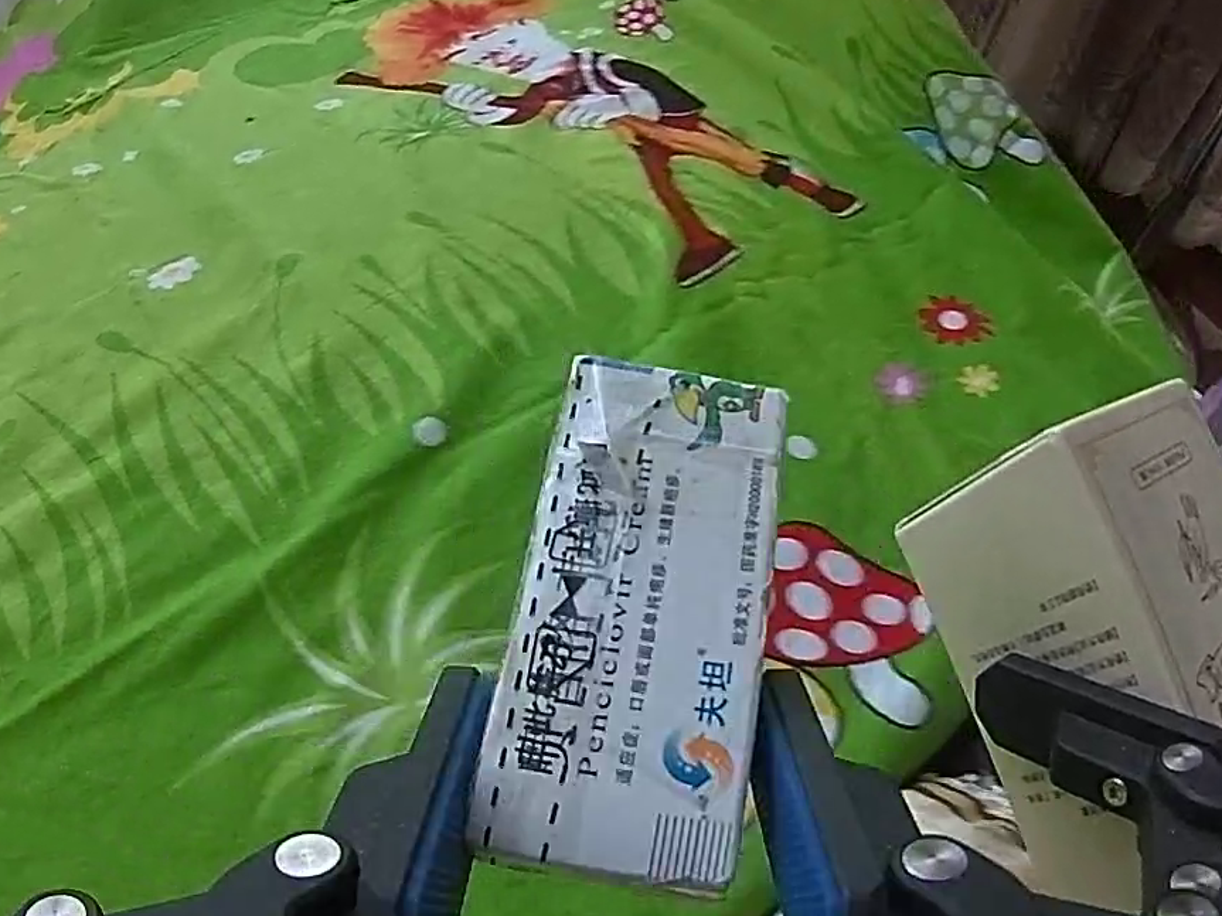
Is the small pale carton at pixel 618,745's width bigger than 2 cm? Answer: Yes.
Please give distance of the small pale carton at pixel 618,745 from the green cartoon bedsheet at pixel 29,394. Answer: 25.6 cm.
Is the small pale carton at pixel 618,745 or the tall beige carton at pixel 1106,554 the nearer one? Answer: The small pale carton.
